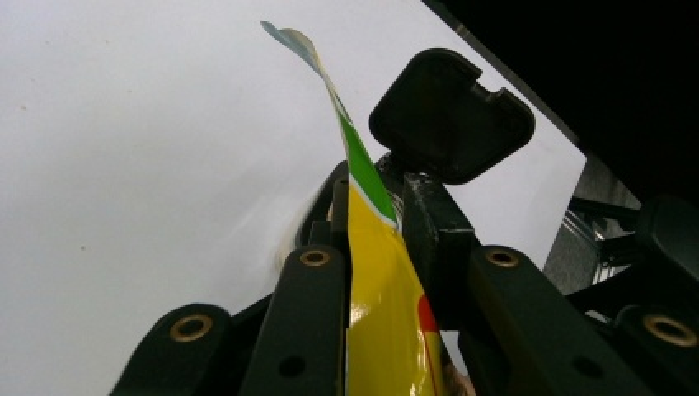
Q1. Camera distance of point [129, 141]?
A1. Close to 254 millimeters.

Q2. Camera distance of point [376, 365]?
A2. Close to 69 millimeters.

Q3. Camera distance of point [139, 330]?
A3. Close to 222 millimeters.

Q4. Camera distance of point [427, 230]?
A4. Close to 87 millimeters.

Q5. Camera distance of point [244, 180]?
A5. Close to 277 millimeters.

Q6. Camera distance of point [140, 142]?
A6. Close to 257 millimeters.

